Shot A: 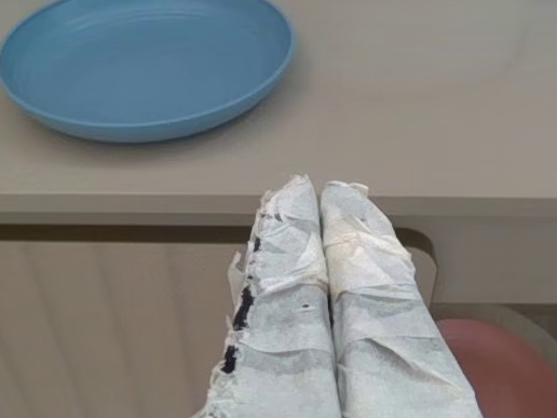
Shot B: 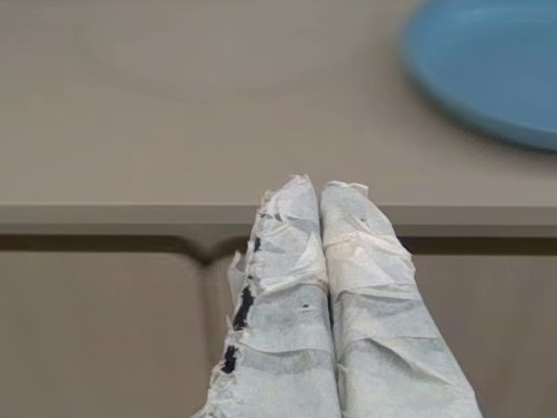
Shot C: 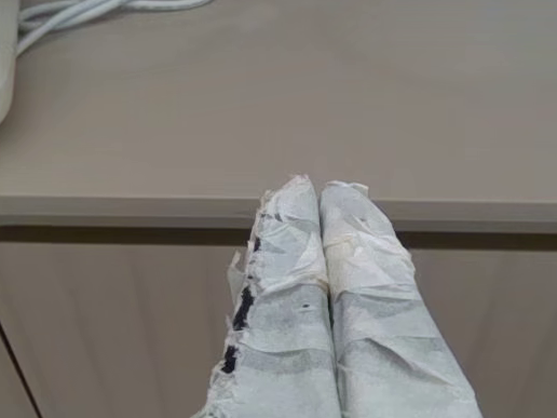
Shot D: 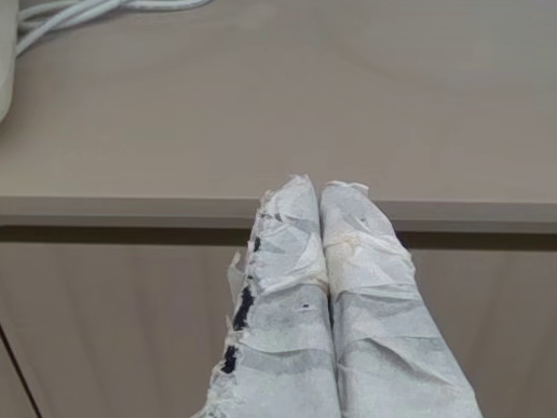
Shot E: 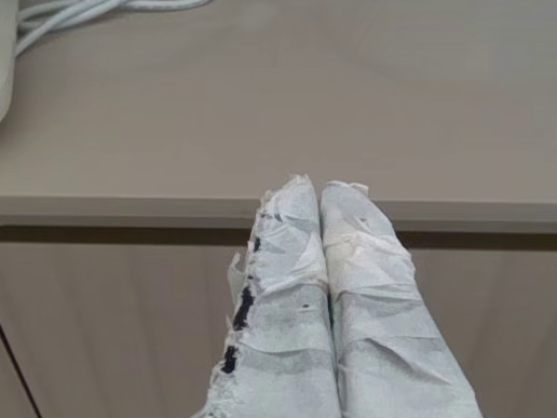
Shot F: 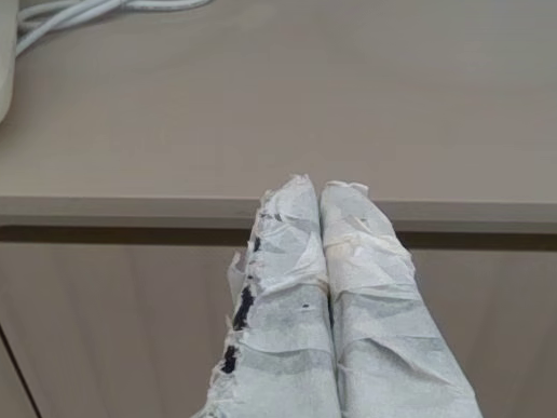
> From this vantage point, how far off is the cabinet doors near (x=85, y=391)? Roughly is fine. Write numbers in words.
fifty-two centimetres
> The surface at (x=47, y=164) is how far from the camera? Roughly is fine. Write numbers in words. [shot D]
forty-two centimetres
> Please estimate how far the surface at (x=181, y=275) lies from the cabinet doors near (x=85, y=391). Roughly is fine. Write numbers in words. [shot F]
sixteen centimetres
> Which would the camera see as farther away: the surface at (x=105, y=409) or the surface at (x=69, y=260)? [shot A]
the surface at (x=105, y=409)
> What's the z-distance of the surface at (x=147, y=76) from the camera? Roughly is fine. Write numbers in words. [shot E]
forty-nine centimetres
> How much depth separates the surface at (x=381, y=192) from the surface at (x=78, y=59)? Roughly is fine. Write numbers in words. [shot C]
ten centimetres
